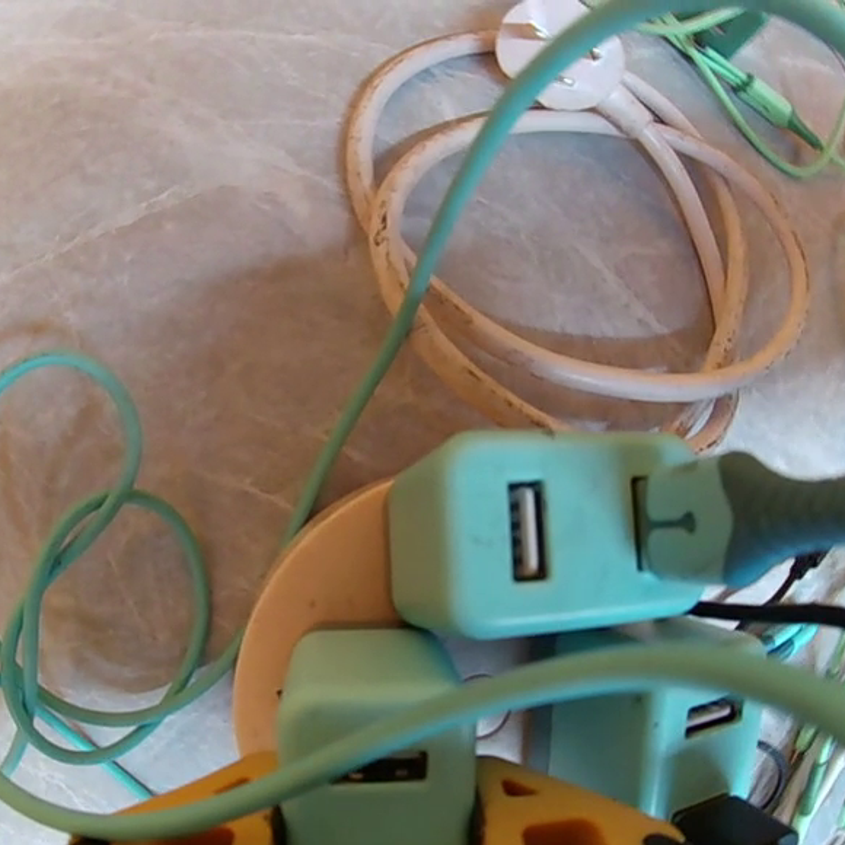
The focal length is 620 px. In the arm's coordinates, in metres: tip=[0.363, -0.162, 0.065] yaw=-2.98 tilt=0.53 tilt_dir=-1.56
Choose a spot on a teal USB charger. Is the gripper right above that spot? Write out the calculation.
Teal USB charger: at (378, 819)
Going straight down, the gripper lands at: (382, 767)
Offset right in the image ≈ -0.004 m
Offset up in the image ≈ 0.003 m
Image right, in the arm's axes = (cos(yaw), sin(yaw)) = (cos(-2.98), sin(-2.98)) = (-0.987, -0.161)
Image up, in the arm's axes = (-sin(yaw), cos(yaw)) = (0.161, -0.987)
Move = offset right × image right + offset up × image up = -0.004 × (-0.987, -0.161) + 0.003 × (0.161, -0.987) = (0.004, -0.002) m
Goal = tip + move = (0.363, -0.162) + (0.004, -0.002) = (0.367, -0.164) m
Length of the move = √(0.004² + (-0.002)²) = 0.004 m
Lined up (within 0.02 m)? 0.004 < 0.02, so yes
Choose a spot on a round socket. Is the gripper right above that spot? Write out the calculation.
Round socket: at (309, 584)
Going straight down, the gripper lands at: (382, 767)
Offset right in the image ≈ -0.011 m
Offset up in the image ≈ 0.029 m
Image right, in the arm's axes = (cos(yaw), sin(yaw)) = (cos(-2.98), sin(-2.98)) = (-0.987, -0.161)
Image up, in the arm's axes = (-sin(yaw), cos(yaw)) = (0.161, -0.987)
Move = offset right × image right + offset up × image up = -0.011 × (-0.987, -0.161) + 0.029 × (0.161, -0.987) = (0.016, -0.027) m
Goal = tip + move = (0.363, -0.162) + (0.016, -0.027) = (0.379, -0.189) m
Length of the move = √(0.016² + (-0.027)²) = 0.031 m
Lined up (within 0.02 m)? 0.031 ≥ 0.02, so no
